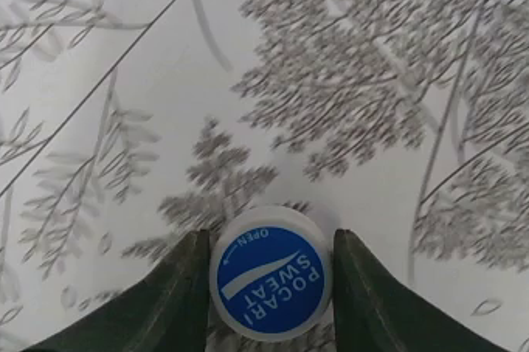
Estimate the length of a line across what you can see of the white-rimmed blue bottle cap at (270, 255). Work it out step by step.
Real span ~ 2.9 cm
Edge pixels: (270, 207), (270, 340)
Span in the image = 340 - 207 = 133 px
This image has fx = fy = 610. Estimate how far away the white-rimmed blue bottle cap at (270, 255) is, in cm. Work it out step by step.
Depth = focal length * real span / span in the image = 610 * 2.9 / 133 = 13.3 cm
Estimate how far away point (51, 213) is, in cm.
15.4
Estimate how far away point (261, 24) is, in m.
0.152
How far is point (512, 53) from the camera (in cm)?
15.0
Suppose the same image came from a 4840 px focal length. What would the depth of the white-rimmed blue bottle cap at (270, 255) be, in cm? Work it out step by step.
Depth = focal length * real span / span in the image = 4840 * 2.9 / 133 = 105.5 cm
